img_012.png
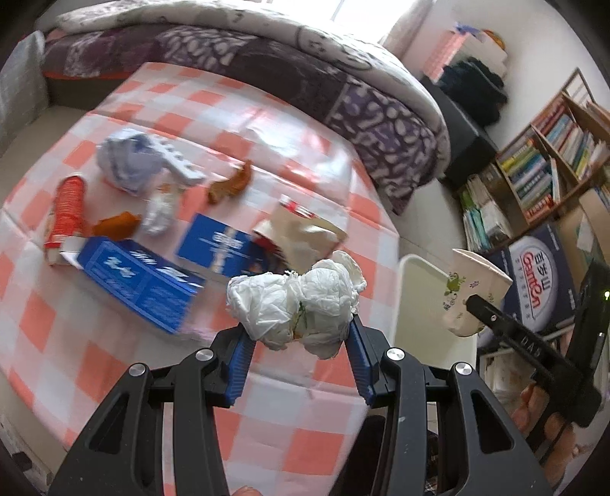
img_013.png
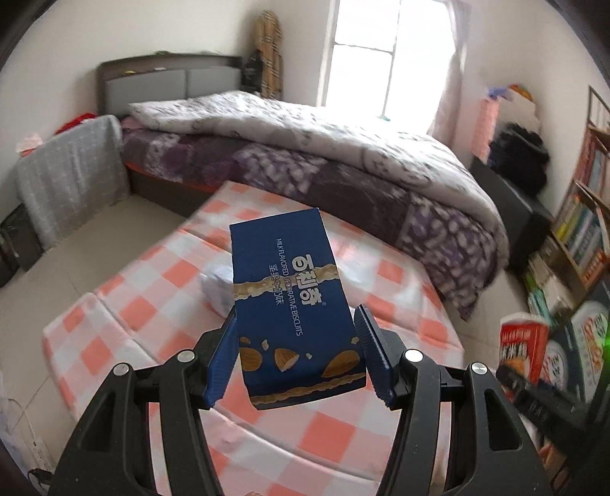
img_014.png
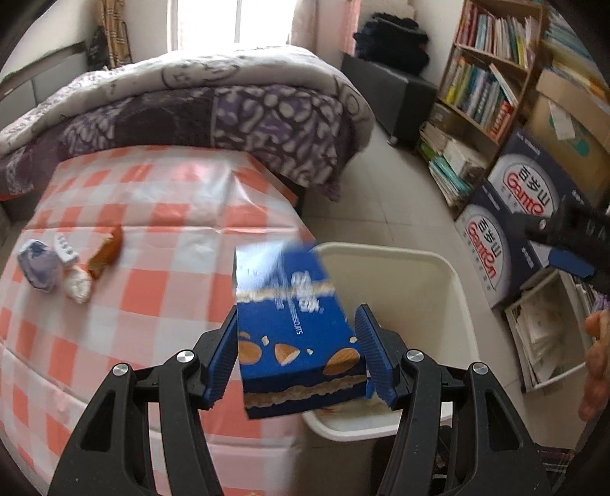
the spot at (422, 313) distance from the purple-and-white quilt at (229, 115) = 51 cm.
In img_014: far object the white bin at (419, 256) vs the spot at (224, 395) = The white bin at (419, 256).
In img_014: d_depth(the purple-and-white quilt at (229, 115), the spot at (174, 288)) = 17 cm.
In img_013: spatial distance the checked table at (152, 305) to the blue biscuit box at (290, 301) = 33 cm.
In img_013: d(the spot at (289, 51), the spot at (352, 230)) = 267 cm.
